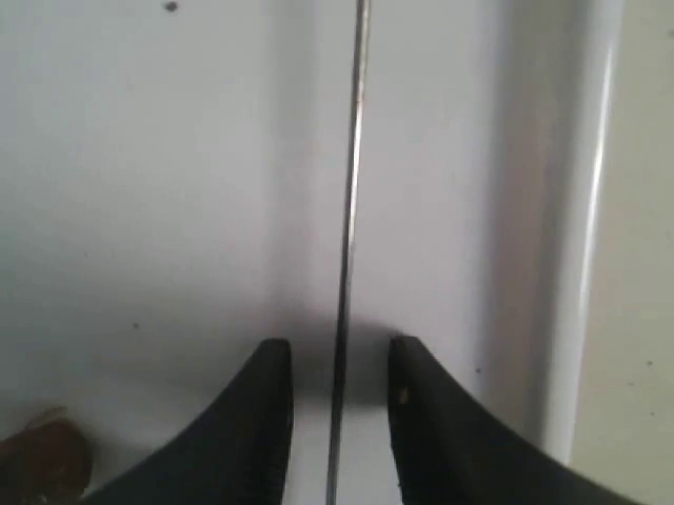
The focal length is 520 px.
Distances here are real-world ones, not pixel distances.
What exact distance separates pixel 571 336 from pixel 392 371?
4.0 centimetres

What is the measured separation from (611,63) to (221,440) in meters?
0.097

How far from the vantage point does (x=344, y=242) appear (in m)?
0.114

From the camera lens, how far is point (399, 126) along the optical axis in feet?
0.352

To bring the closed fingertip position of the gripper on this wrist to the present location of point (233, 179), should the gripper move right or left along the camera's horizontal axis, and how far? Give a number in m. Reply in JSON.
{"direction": "left", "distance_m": 0.024}

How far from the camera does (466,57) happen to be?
0.336 feet

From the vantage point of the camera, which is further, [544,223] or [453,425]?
[544,223]

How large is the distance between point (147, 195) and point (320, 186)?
0.039 metres

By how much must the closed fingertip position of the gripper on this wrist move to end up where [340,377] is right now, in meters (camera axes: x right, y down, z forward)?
(0.000, 0.000, 0.002)

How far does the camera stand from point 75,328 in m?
0.126

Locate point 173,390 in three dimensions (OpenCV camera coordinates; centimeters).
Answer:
(-4.0, 3.9, 12.7)

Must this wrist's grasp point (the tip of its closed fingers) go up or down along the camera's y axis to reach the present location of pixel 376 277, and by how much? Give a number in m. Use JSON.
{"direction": "up", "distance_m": 0.024}

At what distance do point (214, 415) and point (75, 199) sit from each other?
64 mm

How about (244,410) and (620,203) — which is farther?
(620,203)

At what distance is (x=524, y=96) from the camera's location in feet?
0.336

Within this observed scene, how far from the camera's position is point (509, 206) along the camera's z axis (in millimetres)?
108

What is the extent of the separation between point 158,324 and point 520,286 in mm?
83

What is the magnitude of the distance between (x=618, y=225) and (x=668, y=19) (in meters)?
0.040

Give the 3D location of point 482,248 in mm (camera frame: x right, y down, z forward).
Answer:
(31, 4, 110)

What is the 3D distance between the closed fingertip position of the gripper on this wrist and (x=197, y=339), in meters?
0.035

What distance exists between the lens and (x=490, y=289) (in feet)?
0.368

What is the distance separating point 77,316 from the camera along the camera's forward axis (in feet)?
0.410

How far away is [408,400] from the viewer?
97 mm

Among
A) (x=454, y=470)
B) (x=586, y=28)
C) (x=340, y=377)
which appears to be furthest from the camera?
(x=340, y=377)

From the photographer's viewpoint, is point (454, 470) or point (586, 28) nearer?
point (454, 470)

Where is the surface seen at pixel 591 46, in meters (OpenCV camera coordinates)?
(0.049, -0.036, 0.100)

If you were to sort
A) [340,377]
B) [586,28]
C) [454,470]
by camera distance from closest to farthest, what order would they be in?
[454,470]
[586,28]
[340,377]
